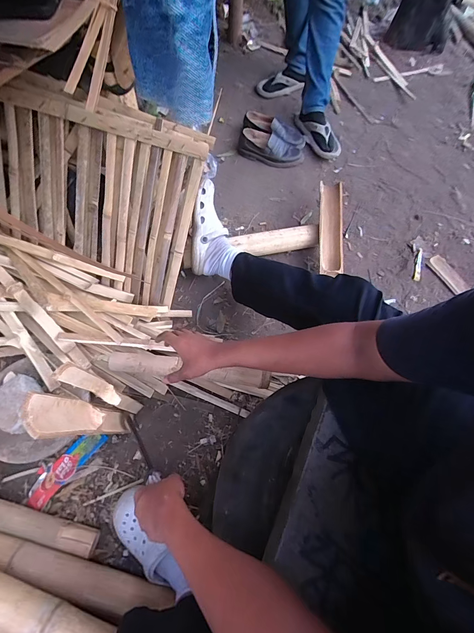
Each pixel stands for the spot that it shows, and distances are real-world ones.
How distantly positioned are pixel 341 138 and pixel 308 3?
18.46 inches

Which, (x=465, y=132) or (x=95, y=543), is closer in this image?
(x=95, y=543)

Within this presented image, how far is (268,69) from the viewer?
4.788ft

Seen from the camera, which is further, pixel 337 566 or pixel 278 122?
pixel 278 122

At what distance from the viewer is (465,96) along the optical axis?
1.628 m

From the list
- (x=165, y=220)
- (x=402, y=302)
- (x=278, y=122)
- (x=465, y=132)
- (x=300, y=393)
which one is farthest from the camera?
(x=465, y=132)

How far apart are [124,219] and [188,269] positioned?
10.82 inches

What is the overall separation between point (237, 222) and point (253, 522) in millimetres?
926

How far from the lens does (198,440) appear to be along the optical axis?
78.2 centimetres

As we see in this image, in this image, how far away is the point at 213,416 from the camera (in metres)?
0.812

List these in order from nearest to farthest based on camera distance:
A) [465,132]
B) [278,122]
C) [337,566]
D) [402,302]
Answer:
[337,566] → [402,302] → [278,122] → [465,132]

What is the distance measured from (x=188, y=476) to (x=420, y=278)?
0.992 metres

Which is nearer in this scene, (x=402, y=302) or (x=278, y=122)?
(x=402, y=302)

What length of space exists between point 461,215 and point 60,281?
1.487 metres

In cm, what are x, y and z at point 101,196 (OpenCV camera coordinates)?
(-33.7, -29.8, 74.6)

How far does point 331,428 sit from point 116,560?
55.3cm

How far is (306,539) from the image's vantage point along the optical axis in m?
0.464

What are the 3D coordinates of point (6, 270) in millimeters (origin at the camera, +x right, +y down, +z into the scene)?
(-601, -121, 781)

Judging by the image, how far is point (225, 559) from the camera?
1.173 ft

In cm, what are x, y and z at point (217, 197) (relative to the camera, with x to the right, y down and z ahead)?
(-7.4, -45.3, 113.6)

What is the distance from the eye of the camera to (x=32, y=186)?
2.469ft

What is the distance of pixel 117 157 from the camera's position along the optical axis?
699 millimetres

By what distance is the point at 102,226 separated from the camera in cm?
78.3
